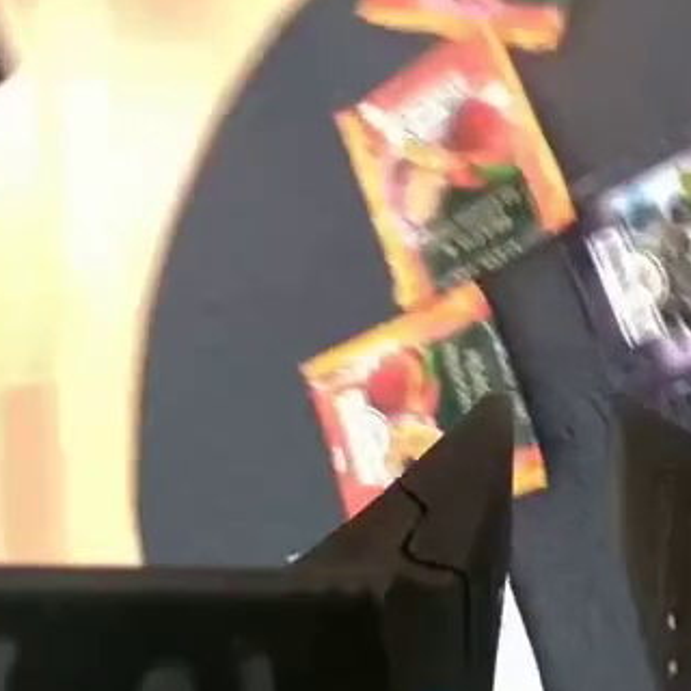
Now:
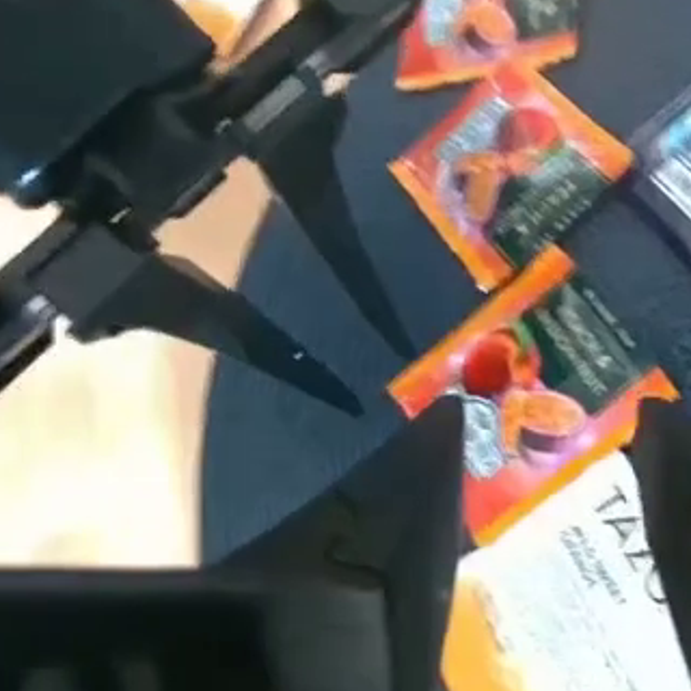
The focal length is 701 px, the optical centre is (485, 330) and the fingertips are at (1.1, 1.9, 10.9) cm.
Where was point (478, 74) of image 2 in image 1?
[447, 31]
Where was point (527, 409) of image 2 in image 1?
[416, 439]
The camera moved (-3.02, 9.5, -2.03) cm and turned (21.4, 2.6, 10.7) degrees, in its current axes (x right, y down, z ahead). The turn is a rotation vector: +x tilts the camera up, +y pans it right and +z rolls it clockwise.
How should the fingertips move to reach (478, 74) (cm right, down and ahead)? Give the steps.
Same point in image 1: (447, 31)
Lens distortion: small
With the camera's turn undone = (447, 31) rotated by (-21.4, -2.6, -10.7) degrees = (392, 321)
Shift in y = 321 - 74 = 247 px
Pixels from centre = 321 - 330 = -9 px
Depth = (focal length · move down - pixels from centre · move ahead) / shift = (701 · 9.5 - (-9) · (-2.03)) / 247 = (6659.5 - 18.27) / 247 = 6641.23 / 247 = 26.9 cm
Right of the camera = (x - centre x) · depth / focal length = (478 - 485) · 26.9 / 701 = -0.3 cm
Down from the camera = (y - centre y) · depth / focal length = (74 - 330) · 26.9 / 701 = -9.8 cm
Offset = (right, down, depth) - fingertips = (-0.3, -9.8, 26.9) - (1.1, 1.9, 10.9) = (-1.4, -11.7, 16.0) cm
Between the fingers? no
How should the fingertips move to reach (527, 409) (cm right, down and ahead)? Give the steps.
Same point in image 1: (416, 439)
Lens distortion: small
With the camera's turn undone = (416, 439) rotated by (-21.4, -2.6, -10.7) degrees = (423, 755)
Shift in y = 755 - 409 = 346 px
Pixels from centre = 755 - 330 = 425 px
Depth = (focal length · move down - pixels from centre · move ahead) / shift = (701 · 9.5 - 425 · (-2.03)) / 346 = (6659.5 - (-862.75)) / 346 = 7522.25 / 346 = 21.7 cm
Right of the camera = (x - centre x) · depth / focal length = (527 - 485) · 21.7 / 701 = 1.3 cm
Down from the camera = (y - centre y) · depth / focal length = (409 - 330) · 21.7 / 701 = 2.4 cm
Offset = (right, down, depth) - fingertips = (1.3, 2.4, 21.7) - (1.1, 1.9, 10.9) = (0.2, 0.5, 10.8) cm
Between the fingers? no
